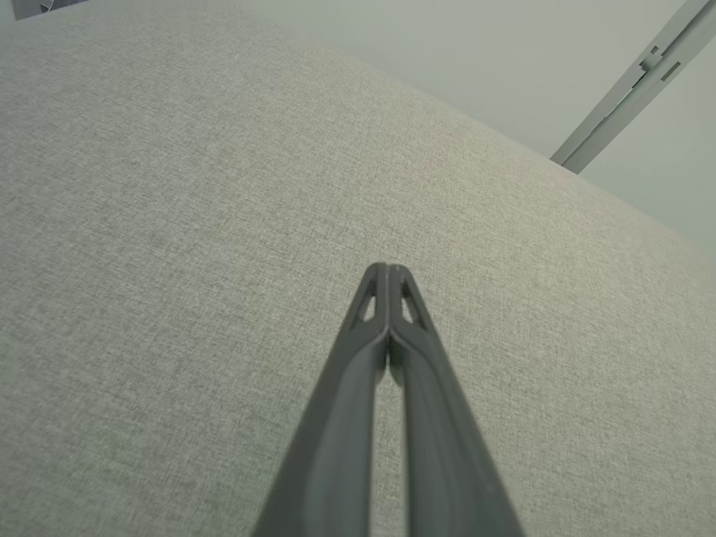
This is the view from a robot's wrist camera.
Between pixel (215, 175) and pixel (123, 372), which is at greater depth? pixel (215, 175)
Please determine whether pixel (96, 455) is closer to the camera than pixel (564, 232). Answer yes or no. yes
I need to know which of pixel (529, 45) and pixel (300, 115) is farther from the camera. pixel (529, 45)
